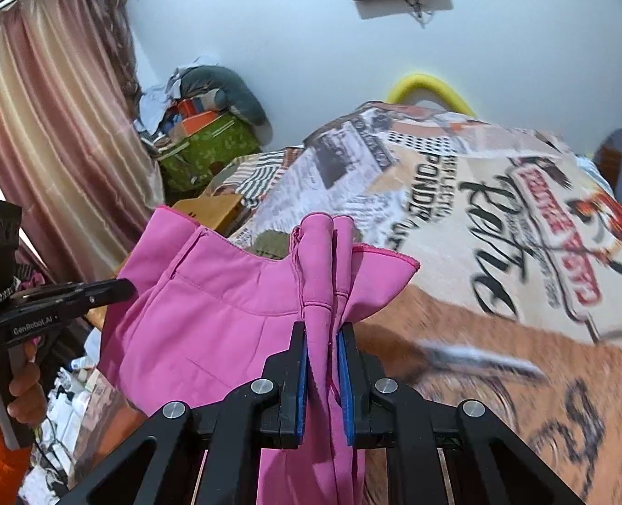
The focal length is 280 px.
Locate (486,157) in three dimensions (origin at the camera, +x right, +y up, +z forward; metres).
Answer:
(0.312, 0.174, 0.416)

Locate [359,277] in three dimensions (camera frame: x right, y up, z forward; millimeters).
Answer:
(23, -11, 130)

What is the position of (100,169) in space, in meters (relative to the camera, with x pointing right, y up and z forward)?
(-1.242, 0.503, 1.282)

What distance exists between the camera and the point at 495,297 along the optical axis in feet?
0.782

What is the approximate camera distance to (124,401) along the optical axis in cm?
31.6

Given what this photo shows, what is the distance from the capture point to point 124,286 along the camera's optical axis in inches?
7.74

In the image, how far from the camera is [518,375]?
16.8 centimetres

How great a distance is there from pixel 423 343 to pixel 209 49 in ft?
6.141

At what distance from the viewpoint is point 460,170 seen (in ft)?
1.398

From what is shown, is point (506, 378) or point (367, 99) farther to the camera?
point (367, 99)

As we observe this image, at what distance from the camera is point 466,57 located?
2.857ft

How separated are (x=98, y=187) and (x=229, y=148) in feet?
2.726

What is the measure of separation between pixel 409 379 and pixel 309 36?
4.844 feet

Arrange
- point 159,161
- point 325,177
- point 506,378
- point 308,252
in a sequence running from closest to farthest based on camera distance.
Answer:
point 308,252
point 506,378
point 325,177
point 159,161

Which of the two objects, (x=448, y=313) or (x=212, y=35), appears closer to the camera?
(x=448, y=313)

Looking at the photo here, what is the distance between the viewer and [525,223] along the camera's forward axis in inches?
11.58

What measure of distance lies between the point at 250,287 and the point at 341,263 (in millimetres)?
88

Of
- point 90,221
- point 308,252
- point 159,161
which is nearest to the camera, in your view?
point 308,252

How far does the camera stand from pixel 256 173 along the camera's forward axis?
3.180 feet

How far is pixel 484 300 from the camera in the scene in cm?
23.9

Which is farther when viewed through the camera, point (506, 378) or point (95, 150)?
point (95, 150)

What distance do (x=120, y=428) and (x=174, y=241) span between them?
0.314m

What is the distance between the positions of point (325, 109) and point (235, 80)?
537 millimetres
